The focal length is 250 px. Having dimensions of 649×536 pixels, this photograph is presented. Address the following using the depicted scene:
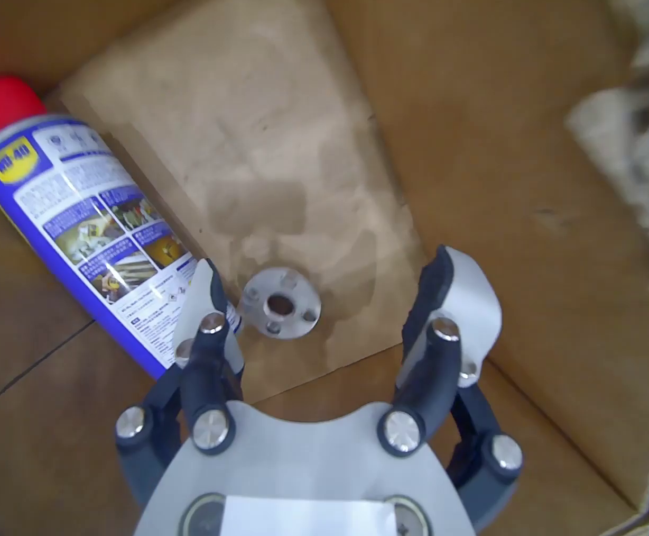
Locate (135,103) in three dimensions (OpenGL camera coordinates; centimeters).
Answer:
(-12.2, 10.5, -14.7)

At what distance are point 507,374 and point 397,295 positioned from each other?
0.286 ft

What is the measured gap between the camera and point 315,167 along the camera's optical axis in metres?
0.170

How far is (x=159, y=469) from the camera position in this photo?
6.4 cm

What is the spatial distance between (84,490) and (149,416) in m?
0.107

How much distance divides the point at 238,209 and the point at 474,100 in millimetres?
148

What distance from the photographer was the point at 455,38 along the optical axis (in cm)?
7.0

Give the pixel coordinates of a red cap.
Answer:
(13, 103)

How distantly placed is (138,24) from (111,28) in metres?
0.016

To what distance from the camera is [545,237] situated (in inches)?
3.10

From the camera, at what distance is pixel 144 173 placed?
16.2 centimetres

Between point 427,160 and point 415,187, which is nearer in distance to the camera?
point 427,160

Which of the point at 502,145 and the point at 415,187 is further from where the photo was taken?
the point at 415,187

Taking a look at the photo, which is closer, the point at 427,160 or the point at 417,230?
the point at 427,160

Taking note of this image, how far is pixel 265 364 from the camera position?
0.219 meters

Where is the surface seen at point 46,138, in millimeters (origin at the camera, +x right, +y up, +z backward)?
(-132, 61, -103)

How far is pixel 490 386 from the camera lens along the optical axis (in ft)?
0.505

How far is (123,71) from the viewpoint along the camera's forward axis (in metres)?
0.140

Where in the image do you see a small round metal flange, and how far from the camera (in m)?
(281,309), 0.185 m
